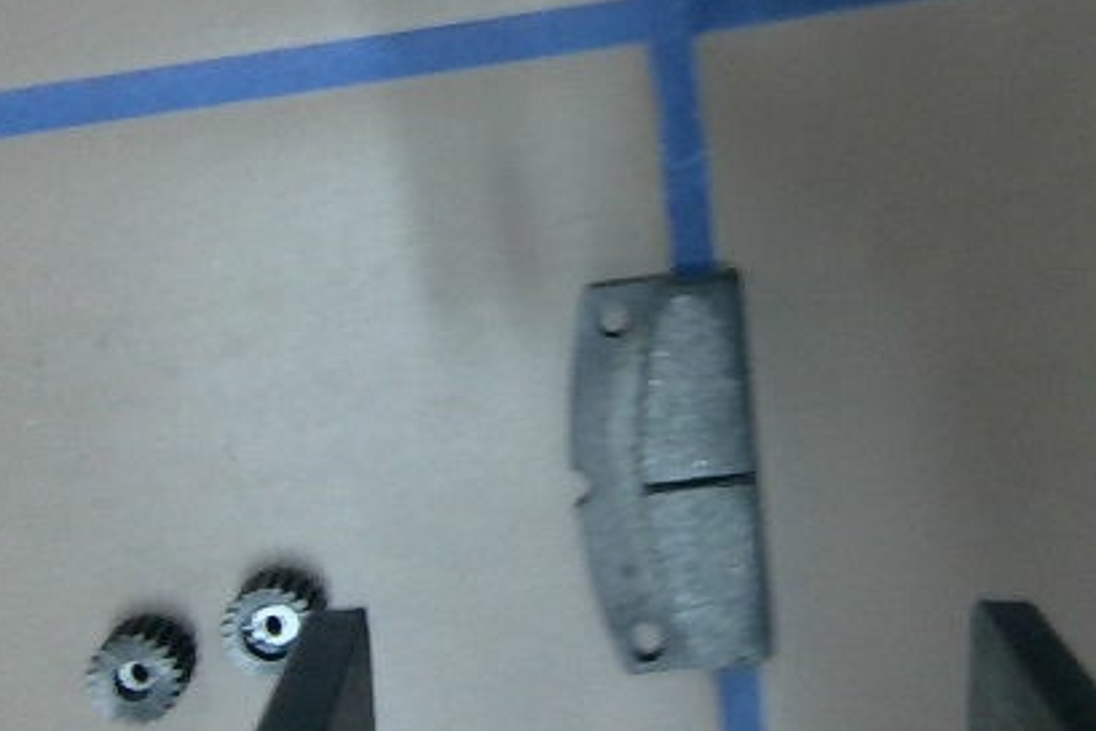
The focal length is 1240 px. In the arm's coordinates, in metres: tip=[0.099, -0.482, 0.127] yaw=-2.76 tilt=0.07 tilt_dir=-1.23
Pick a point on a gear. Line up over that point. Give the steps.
Gear: pixel (143, 665)
Where the gripper would land: (629, 445)
Error right in the picture ≈ -0.110 m
Error up in the picture ≈ -0.048 m
Picture right, in the arm's axes = (cos(yaw), sin(yaw)) = (cos(-2.76), sin(-2.76)) = (-0.928, -0.372)
Picture up, in the arm's axes = (-sin(yaw), cos(yaw)) = (0.372, -0.928)
Move = error right × picture right + error up × picture up = -0.110 × (-0.928, -0.372) + (-0.048) × (0.372, -0.928) = (0.084, 0.085) m
Goal = tip + move = (0.099, -0.482) + (0.084, 0.085) = (0.183, -0.397) m
Distance to move = √(0.084² + 0.085²) = 0.120 m
Lined up already (within 0.02 m)? 0.120 ≥ 0.02, so no
